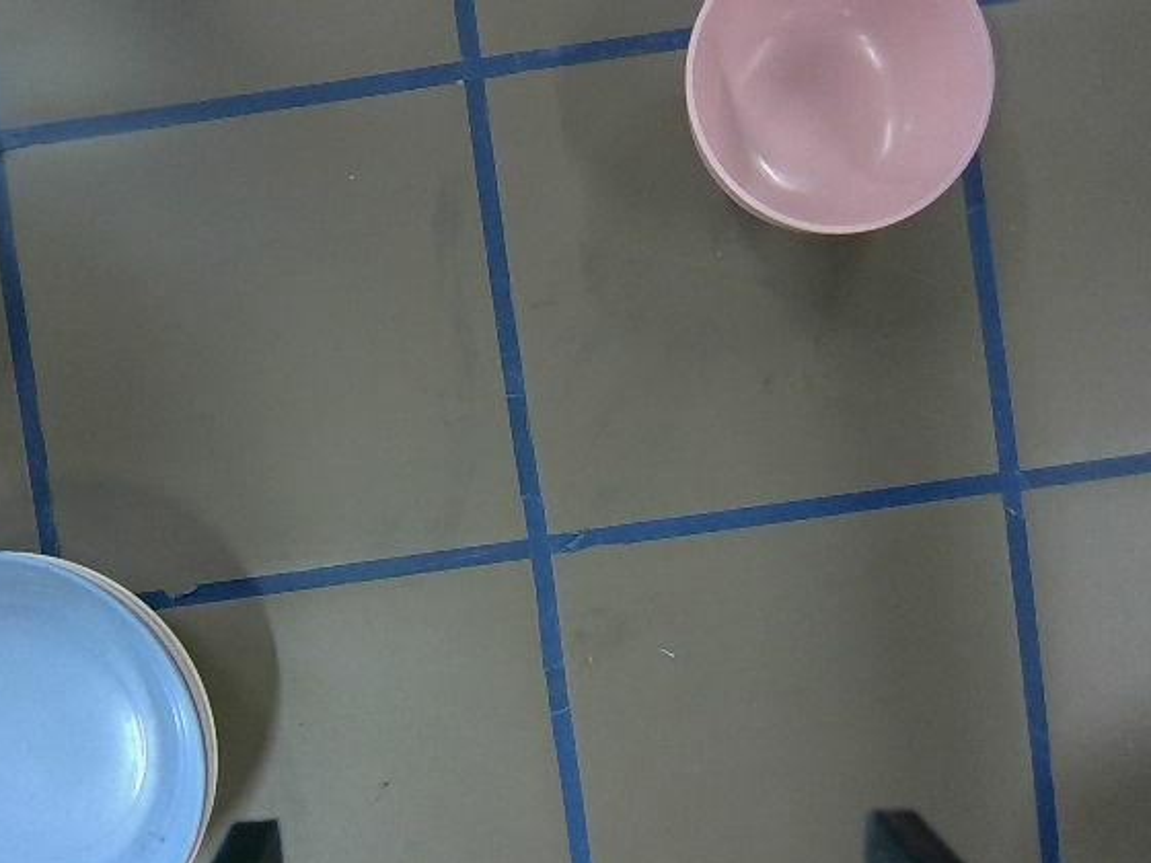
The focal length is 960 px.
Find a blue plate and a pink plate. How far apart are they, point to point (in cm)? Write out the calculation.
Blue plate: at (21, 738), depth ~ 48.0 cm
Pink plate: at (837, 111), depth ~ 46.4 cm
Difference in the image plane ~ 50.9 cm
Depth difference = 48.0 - 46.4 = 1.6 cm
Straight-line distance = sqrt(difference in the image plane**2 + depth difference**2) = sqrt(50.9**2 + 1.6**2) = 50.9 cm
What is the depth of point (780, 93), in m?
0.465
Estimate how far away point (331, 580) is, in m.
0.480
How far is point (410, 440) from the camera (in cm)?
47.8
